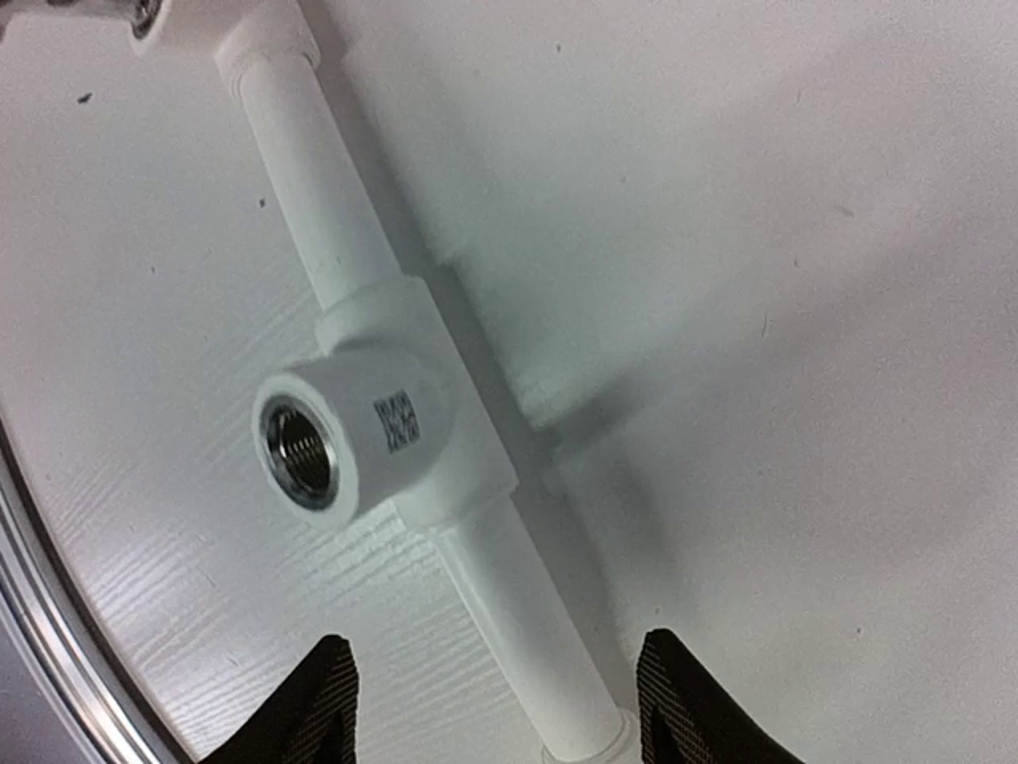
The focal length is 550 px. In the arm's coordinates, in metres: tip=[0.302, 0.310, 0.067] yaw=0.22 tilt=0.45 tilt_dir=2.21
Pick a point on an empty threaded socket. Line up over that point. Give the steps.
Empty threaded socket: at (301, 449)
Going straight down, the gripper lands at: (549, 537)
Offset right in the image ≈ -0.048 m
Offset up in the image ≈ 0.036 m
Image right, in the arm's axes = (cos(yaw), sin(yaw)) = (cos(0.22), sin(0.22)) = (0.976, 0.218)
Image up, in the arm's axes = (-sin(yaw), cos(yaw)) = (-0.218, 0.976)
Move = offset right × image right + offset up × image up = -0.048 × (0.976, 0.218) + 0.036 × (-0.218, 0.976) = (-0.055, 0.025) m
New position = tip + move = (0.302, 0.310) + (-0.055, 0.025) = (0.247, 0.335) m
Distance to move = √((-0.055)² + 0.025²) = 0.060 m
Already lined up (within 0.02 m)? 0.060 ≥ 0.02, so no
